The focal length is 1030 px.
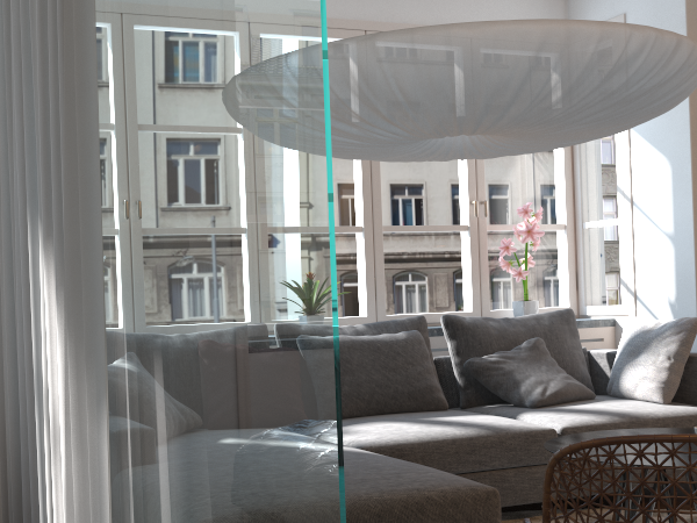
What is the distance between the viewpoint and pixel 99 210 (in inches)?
93.5

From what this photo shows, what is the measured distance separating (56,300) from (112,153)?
16.0 inches

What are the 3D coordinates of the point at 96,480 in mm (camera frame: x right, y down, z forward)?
(-581, 507, 2324)

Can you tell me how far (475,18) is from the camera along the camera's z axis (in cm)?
615

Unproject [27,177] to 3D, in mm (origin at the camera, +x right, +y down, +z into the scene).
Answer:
(-939, -247, 2960)

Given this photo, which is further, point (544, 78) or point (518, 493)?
point (518, 493)

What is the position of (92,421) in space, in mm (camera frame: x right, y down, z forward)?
(-593, 370, 2332)

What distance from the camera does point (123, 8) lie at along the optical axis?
2.41 metres

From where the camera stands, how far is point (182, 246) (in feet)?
6.68

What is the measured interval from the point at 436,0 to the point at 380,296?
175cm

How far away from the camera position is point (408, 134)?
3010mm

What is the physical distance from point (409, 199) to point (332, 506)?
5385cm

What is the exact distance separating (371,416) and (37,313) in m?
2.11

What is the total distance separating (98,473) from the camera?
2326 millimetres

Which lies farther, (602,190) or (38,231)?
(602,190)

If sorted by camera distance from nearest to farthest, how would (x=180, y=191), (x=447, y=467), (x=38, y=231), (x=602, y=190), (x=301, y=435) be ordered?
(x=301, y=435) < (x=180, y=191) < (x=38, y=231) < (x=447, y=467) < (x=602, y=190)

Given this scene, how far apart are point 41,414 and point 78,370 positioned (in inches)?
25.9

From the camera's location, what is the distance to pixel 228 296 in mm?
1802

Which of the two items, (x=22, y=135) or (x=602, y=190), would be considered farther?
(x=602, y=190)

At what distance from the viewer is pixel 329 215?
4.68 feet

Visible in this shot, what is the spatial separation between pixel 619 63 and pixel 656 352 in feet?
8.65

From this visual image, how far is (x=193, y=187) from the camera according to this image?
1966 mm

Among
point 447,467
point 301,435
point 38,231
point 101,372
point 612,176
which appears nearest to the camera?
point 301,435
